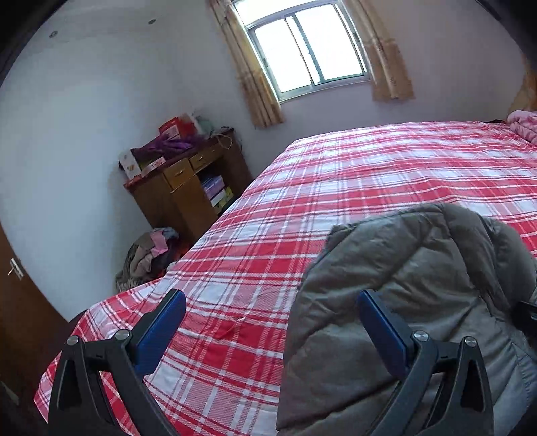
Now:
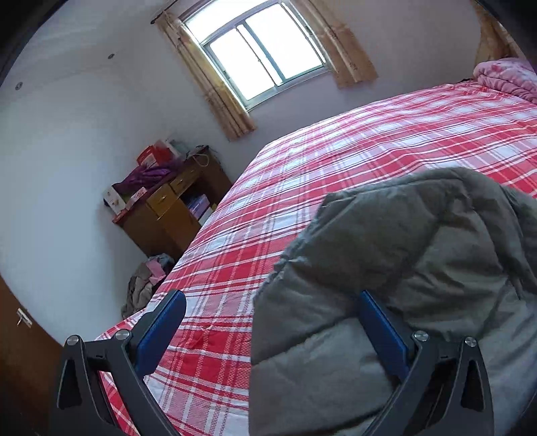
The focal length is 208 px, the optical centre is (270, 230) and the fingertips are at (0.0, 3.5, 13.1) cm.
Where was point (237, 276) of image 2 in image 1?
[273, 270]
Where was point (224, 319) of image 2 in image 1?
[258, 312]
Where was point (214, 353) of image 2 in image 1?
[247, 347]
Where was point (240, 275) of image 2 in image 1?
[277, 269]
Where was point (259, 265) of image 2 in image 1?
[298, 263]
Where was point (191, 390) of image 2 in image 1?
[216, 383]
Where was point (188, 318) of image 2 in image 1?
[214, 304]
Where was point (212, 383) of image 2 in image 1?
[243, 378]
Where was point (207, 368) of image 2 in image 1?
[236, 361]
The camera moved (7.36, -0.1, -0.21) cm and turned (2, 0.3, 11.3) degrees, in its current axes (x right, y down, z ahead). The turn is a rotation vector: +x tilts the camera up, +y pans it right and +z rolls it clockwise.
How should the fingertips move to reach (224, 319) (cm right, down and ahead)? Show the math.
Same point in image 1: (258, 312)
Lens distortion: too large to triangulate
Estimated depth ~ 27.6 cm
Right of the camera ~ -6.7 cm
Down from the camera ~ 12.9 cm
Offset = (right, down, depth) - fingertips = (-6.7, 12.9, 27.6) - (0.0, 3.5, 13.1) = (-6.7, 9.4, 14.5) cm
Between the fingers? no
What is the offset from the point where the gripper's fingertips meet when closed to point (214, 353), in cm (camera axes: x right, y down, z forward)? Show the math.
Same point in image 1: (247, 347)
Lens distortion: too large to triangulate
Estimated depth ~ 23.1 cm
Right of the camera ~ -7.3 cm
Down from the camera ~ 16.2 cm
Offset = (right, down, depth) - fingertips = (-7.3, 16.2, 23.1) - (0.0, 3.5, 13.1) = (-7.3, 12.7, 10.0) cm
Between the fingers? no
